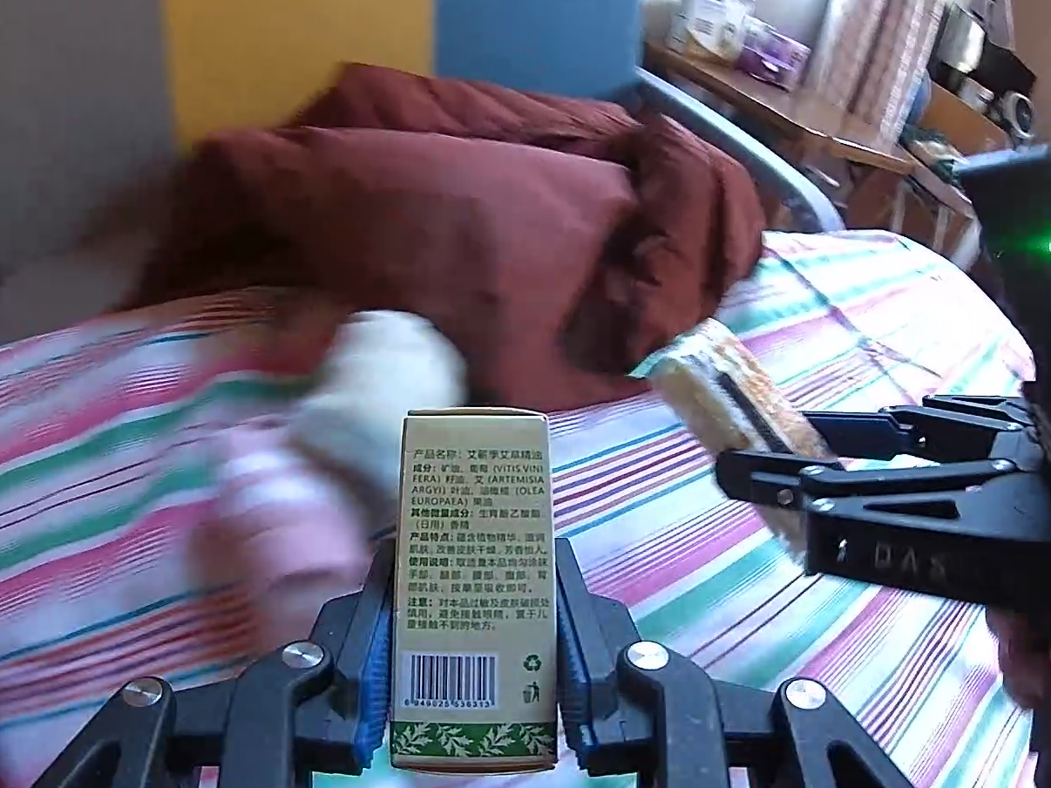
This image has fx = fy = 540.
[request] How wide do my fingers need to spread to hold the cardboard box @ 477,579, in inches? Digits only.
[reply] 1.2
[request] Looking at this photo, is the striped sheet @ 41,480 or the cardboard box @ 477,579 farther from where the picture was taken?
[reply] striped sheet
